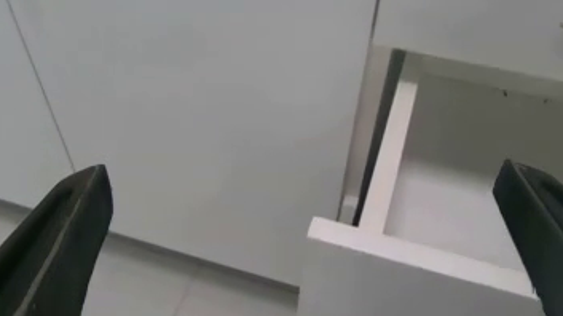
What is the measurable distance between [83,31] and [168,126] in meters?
0.13

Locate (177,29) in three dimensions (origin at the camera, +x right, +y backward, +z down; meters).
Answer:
(-0.099, -0.498, -0.120)

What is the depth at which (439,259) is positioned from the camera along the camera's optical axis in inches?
12.21

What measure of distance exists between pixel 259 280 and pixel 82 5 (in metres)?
0.51

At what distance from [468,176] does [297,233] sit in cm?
21.6

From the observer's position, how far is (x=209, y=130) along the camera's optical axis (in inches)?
22.81

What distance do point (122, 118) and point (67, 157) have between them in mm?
134

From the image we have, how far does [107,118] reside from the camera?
0.61 m

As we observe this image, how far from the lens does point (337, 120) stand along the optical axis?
0.52 m

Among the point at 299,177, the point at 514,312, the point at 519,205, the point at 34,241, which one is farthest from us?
the point at 299,177

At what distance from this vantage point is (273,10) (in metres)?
0.46

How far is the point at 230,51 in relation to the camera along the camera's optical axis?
1.637ft

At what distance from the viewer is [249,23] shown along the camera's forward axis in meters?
0.47

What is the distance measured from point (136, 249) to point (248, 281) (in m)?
0.20

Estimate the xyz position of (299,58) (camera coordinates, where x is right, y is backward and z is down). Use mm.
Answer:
(14, -483, -90)

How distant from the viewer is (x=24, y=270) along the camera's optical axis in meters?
0.09

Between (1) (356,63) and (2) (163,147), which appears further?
(2) (163,147)

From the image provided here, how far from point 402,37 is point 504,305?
231mm

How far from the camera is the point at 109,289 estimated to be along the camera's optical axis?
0.83m

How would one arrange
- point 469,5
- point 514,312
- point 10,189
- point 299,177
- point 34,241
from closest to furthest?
point 34,241 → point 514,312 → point 469,5 → point 299,177 → point 10,189

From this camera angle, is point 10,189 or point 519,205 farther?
point 10,189

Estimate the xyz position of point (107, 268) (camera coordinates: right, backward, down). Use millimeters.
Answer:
(-293, -850, 185)

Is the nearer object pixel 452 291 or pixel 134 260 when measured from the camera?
pixel 452 291
